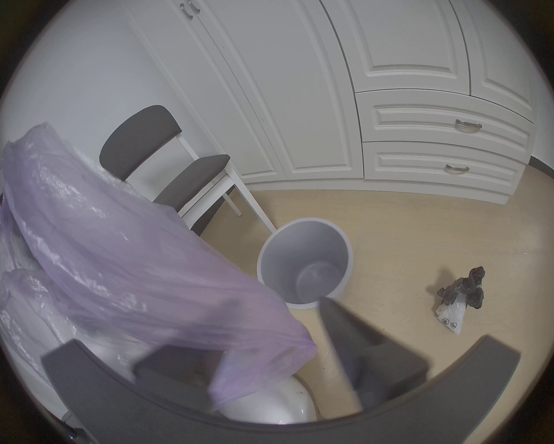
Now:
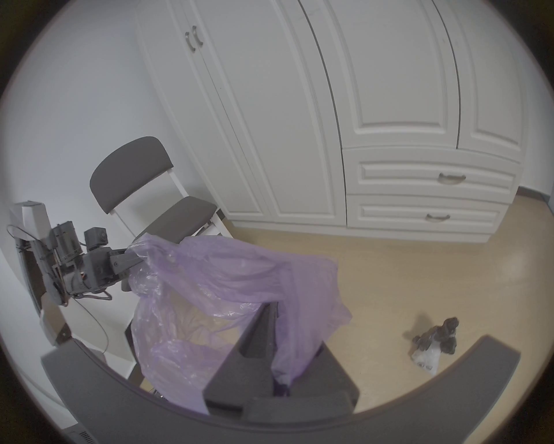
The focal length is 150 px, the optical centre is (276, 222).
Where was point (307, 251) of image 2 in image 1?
[324, 206]
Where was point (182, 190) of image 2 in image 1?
[192, 154]
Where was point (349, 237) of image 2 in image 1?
[366, 191]
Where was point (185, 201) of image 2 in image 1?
[196, 163]
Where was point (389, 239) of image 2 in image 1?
[408, 193]
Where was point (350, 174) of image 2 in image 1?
[365, 119]
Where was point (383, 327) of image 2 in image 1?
[405, 281]
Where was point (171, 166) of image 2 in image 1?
[180, 130]
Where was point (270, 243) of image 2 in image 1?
[285, 202]
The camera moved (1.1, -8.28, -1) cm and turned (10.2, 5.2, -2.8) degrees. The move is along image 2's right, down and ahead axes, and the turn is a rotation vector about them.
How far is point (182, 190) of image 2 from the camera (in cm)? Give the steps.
Same point in image 1: (192, 154)
Lens distortion: too large to triangulate
Depth by eye ≈ 65.8 cm
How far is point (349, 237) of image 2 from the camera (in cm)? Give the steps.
Same point in image 1: (366, 191)
Lens distortion: too large to triangulate
Depth by eye ≈ 71.7 cm
